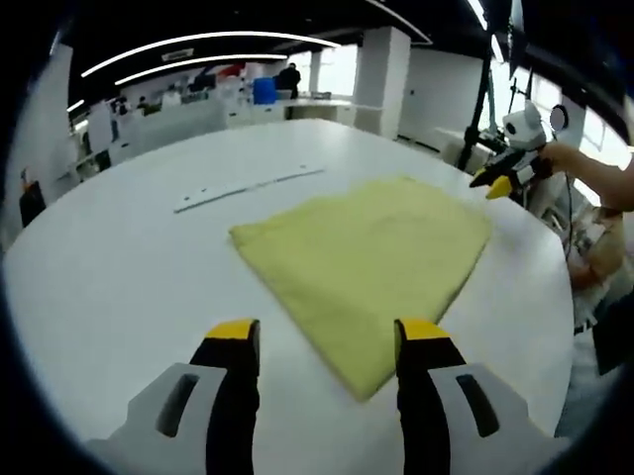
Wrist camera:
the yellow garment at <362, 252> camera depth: 8.9 in.
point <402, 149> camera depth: 25.3 in.
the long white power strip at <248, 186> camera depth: 13.2 in.
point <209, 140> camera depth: 24.3 in.
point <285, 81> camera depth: 133.8 in.
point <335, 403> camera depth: 4.2 in.
